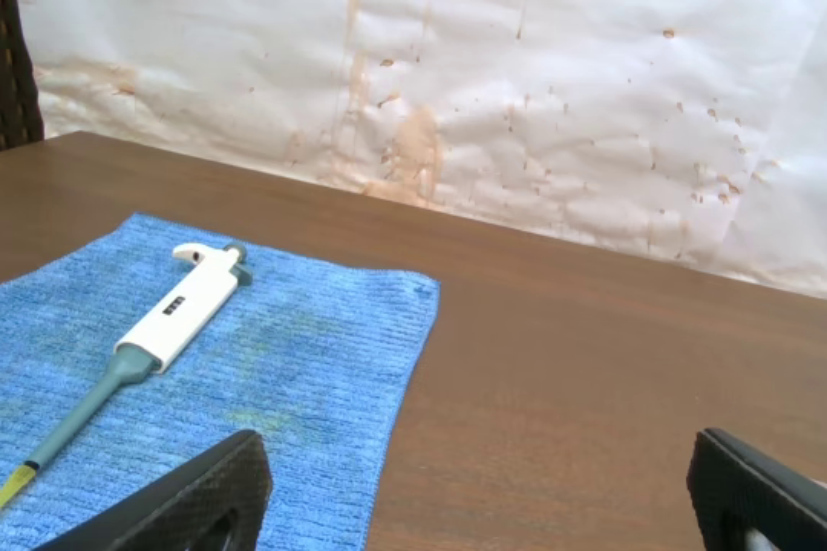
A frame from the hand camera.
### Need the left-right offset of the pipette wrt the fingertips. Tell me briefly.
Probably 20.9 centimeters to the left.

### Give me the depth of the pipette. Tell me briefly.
Looks like 31.3 centimeters.

